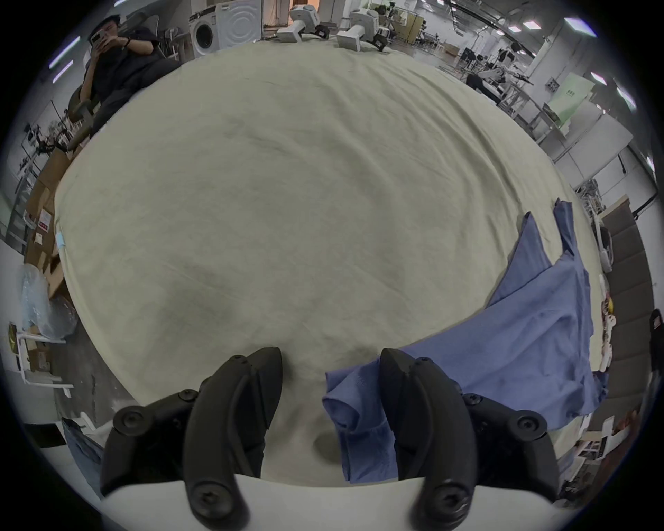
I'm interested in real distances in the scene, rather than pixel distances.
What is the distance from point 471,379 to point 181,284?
0.23 metres

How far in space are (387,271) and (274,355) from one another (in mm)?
88

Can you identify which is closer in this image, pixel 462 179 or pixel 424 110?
pixel 462 179

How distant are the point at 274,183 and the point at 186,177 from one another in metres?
0.09

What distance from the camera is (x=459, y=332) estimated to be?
11.9 cm

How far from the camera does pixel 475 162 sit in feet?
0.62

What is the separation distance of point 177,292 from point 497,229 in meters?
0.28

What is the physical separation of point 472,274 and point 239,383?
0.565 feet

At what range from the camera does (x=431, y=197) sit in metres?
0.15

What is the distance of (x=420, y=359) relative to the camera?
0.286 feet

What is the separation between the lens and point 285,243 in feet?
0.41

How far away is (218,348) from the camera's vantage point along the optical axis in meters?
0.10

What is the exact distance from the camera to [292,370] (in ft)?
0.34

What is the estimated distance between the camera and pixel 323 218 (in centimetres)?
13.3

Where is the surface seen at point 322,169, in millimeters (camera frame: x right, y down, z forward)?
(-8, -78, 147)

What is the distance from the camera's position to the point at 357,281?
0.401ft

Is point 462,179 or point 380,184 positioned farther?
point 462,179

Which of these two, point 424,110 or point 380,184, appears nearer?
point 380,184

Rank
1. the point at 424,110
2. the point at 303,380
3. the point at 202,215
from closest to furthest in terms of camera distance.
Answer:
1. the point at 303,380
2. the point at 202,215
3. the point at 424,110

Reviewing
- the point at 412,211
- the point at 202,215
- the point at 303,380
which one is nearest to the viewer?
the point at 303,380

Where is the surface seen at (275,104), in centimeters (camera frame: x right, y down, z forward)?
(-6.8, -19.3, 17.5)

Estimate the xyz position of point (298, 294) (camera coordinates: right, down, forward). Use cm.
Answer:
(-2.0, 1.7, 11.6)

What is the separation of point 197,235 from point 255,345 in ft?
0.28
